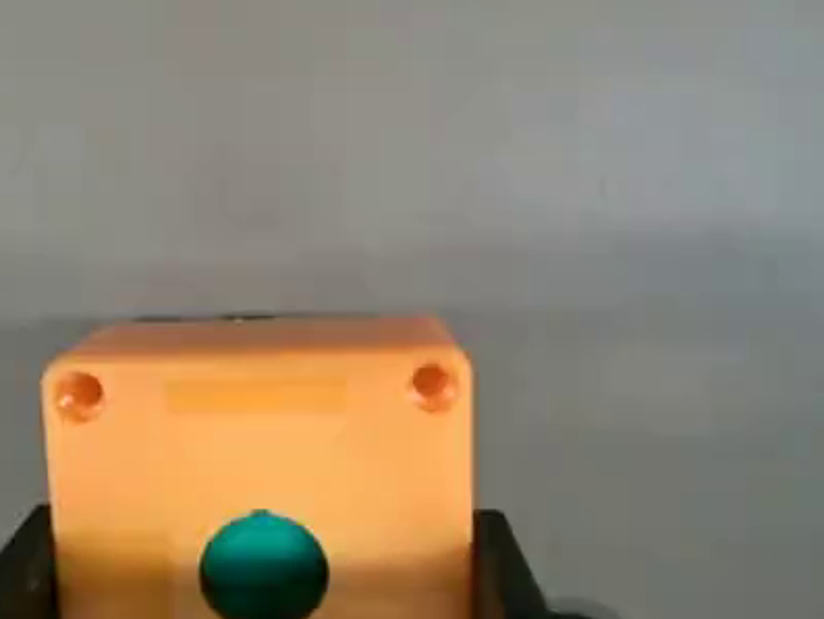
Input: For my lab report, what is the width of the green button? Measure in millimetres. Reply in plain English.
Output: That'd be about 22 mm.
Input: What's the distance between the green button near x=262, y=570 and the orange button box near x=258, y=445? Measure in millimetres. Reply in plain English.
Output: Looks like 23 mm.
